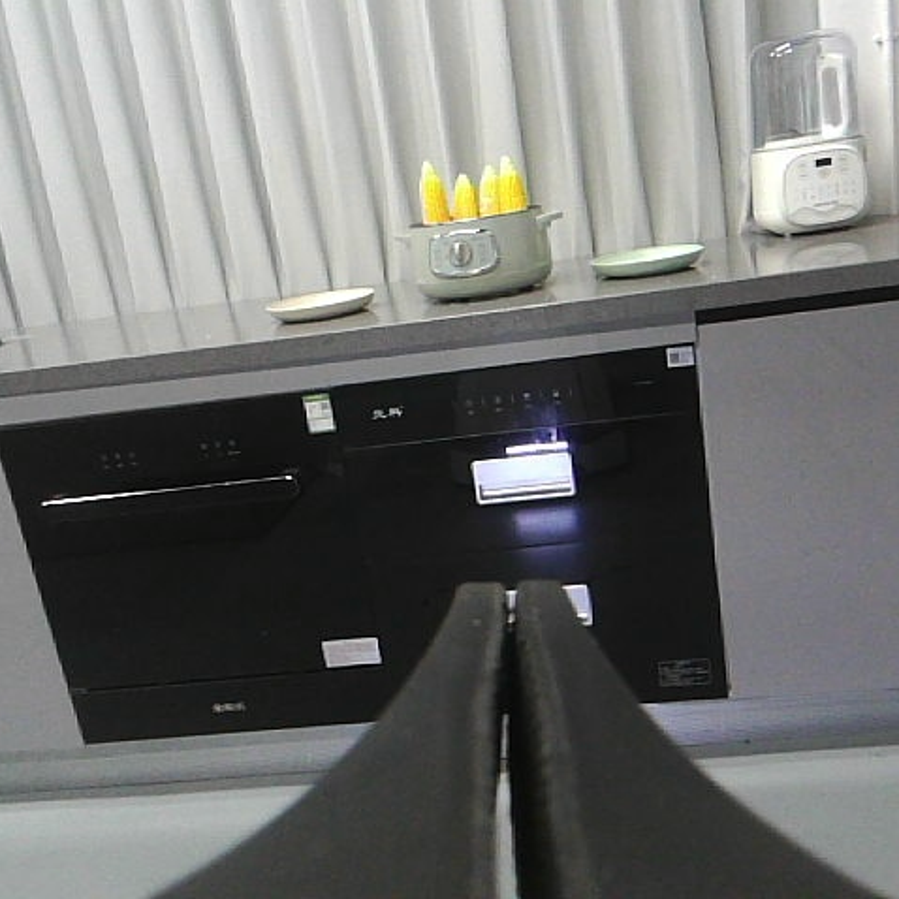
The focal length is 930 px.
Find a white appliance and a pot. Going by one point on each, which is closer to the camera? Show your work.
White appliance: pixel (809, 151), depth ≈ 173.6 cm
Pot: pixel (493, 254), depth ≈ 153.4 cm
Depths: 153.4 < 173.6
Closer: pot
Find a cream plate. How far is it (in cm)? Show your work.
Position in the image: (320, 305)
Opposite edges: (268, 312), (370, 299)
Apparent size = √((370 - 268)² + (312 - 299)²) = 103 px
Actual size ≈ 18.2 cm
Distance from the camera = focal length · actual size / apparent size = 930 · 18.2 / 103 = 164.3 cm
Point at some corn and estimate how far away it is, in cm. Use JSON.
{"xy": [433, 202], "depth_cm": 164.5}
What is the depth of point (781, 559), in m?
1.53
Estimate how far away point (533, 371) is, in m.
1.48
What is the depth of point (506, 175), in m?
1.65
